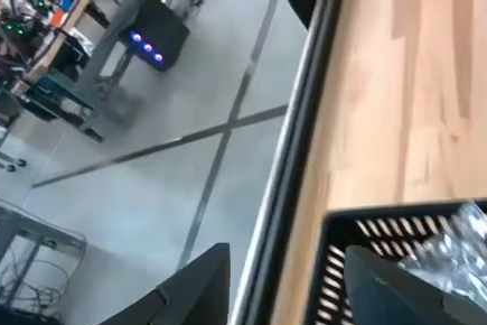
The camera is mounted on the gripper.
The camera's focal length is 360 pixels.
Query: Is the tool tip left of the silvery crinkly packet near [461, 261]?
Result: Yes.
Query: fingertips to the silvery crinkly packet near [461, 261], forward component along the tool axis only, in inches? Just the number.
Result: 2.2
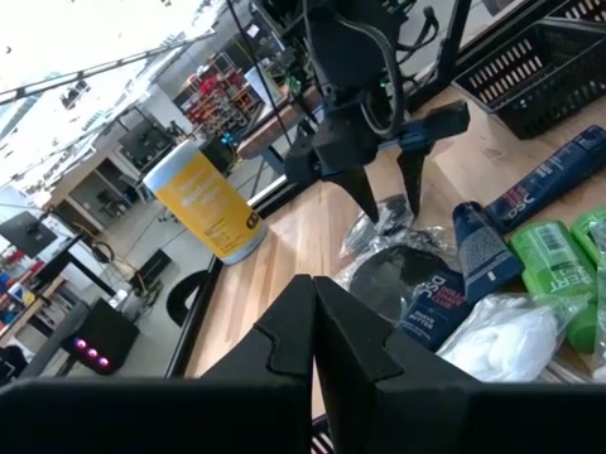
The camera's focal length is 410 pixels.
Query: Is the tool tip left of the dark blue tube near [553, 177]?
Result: Yes.
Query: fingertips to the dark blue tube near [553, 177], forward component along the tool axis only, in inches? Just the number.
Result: 8.8
